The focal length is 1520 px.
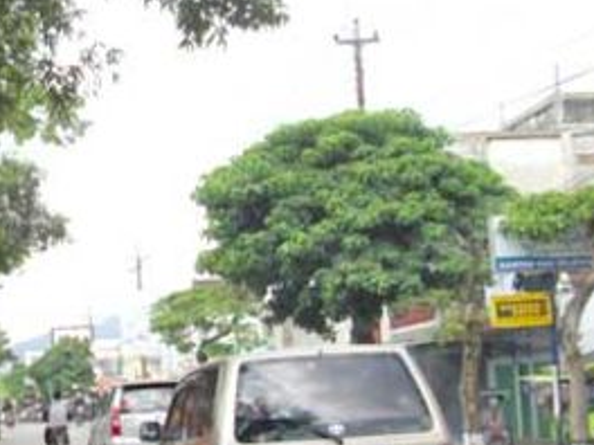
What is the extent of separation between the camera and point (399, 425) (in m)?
11.0

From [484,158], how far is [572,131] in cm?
283

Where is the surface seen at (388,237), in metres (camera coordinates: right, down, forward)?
(2.06, 0.35, 35.63)

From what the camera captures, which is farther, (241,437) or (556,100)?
(556,100)

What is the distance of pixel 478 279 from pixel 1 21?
2563cm

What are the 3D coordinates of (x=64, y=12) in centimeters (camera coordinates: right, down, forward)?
(-188, -170, 1224)

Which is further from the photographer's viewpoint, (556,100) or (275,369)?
(556,100)

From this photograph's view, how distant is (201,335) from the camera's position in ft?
189

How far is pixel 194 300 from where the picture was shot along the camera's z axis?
5542 cm

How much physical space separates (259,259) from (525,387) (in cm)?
747

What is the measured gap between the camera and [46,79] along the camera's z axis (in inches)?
505

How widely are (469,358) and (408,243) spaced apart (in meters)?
3.02

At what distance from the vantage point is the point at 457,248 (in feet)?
116

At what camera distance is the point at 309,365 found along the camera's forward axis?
444 inches

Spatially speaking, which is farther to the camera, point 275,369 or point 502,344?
point 502,344

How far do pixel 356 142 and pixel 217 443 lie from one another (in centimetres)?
2618

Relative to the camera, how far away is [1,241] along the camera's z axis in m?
28.9

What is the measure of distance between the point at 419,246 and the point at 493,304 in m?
4.06

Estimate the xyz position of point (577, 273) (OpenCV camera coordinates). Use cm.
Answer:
(540, 101, 3055)

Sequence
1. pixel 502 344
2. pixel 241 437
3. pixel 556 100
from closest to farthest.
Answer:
pixel 241 437 → pixel 502 344 → pixel 556 100

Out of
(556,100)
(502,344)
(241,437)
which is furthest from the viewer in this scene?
(556,100)

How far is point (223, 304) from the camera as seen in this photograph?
175ft

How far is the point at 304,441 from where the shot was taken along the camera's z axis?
427 inches
